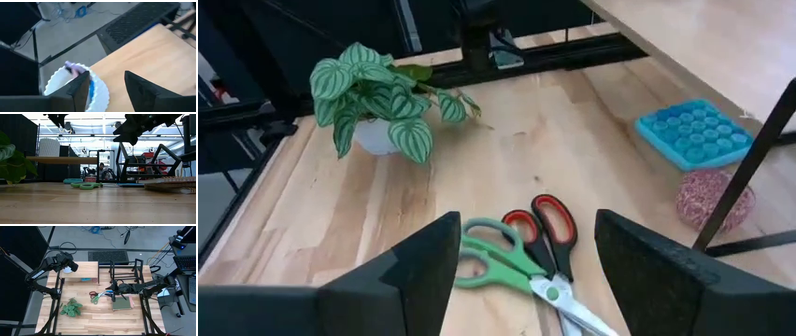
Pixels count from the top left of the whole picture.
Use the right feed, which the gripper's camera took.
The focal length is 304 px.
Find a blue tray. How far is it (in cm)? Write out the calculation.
Position in the image: (692, 130)
Edge pixels: (659, 109), (732, 163)
Size in the image = √((732 − 659)² + (163 − 109)²) = 91 px
Real size ≈ 10.9 cm
Distance from the camera = focal length × real size / size in the image = 304 × 10.9 / 91 = 36.4 cm
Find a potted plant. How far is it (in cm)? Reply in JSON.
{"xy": [380, 99], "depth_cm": 37.1}
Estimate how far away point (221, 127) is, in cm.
56.4
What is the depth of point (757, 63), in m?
0.240
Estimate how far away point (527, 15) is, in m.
1.266
